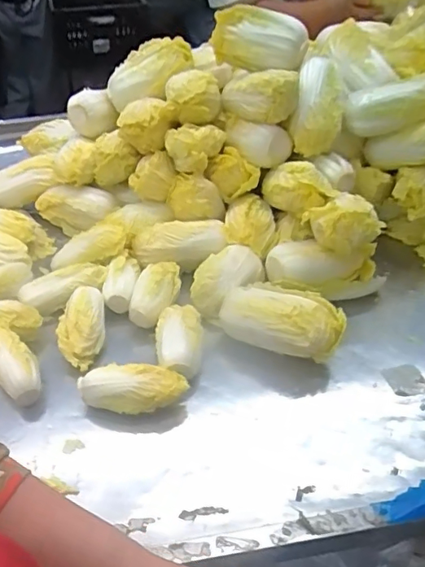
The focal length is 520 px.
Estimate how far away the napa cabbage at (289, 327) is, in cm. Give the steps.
Endpoints: (221, 306), (344, 333)
Actual size ≈ 15.3 cm
Size in pixels = √((344 - 221)² + (333 - 306)²) = 126 px
Depth = focal length · actual size / size in pixels = 520 · 15.3 / 126 = 63.1 cm
